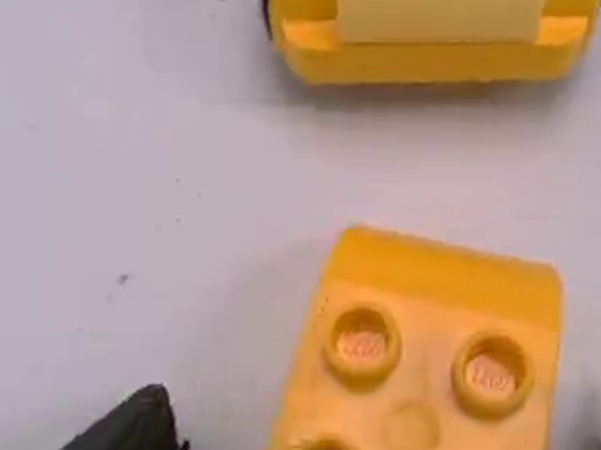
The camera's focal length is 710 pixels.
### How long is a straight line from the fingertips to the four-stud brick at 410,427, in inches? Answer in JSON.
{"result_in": 0.5}

